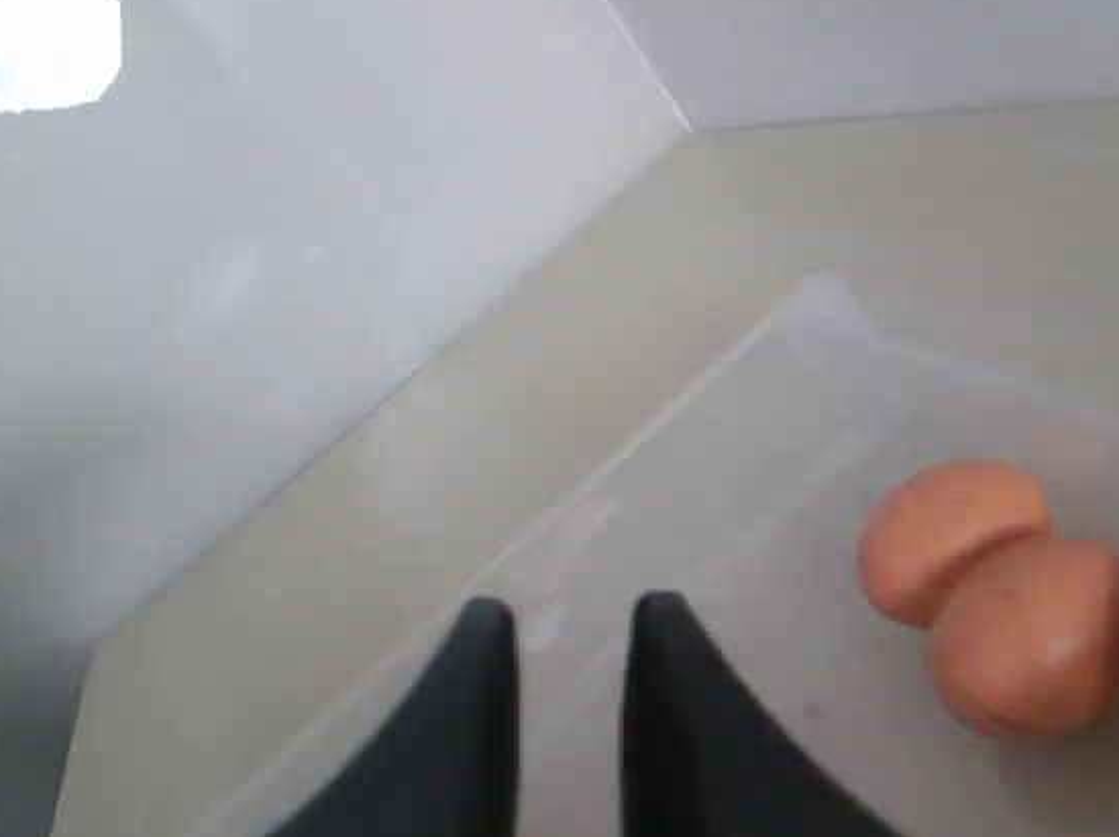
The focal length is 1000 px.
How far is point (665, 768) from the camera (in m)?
0.084
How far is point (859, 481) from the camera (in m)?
0.389
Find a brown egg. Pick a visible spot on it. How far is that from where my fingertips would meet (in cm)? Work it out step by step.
Where the fingertips would meet: pixel (566, 665), depth ~ 12.0 cm
Brown egg: pixel (963, 508), depth ~ 28.3 cm
Forward = object depth - fingertip depth = 28.3 - 12.0 = 16.3 cm
Right of the fingertips ~ 11.0 cm
Down from the fingertips ~ -0.1 cm
Total distance = sqrt(forward**2 + right**2 + down**2) = sqrt(16.3**2 + 11.0**2 + (-0.1)**2) = 19.7 cm
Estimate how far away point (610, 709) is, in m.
0.372
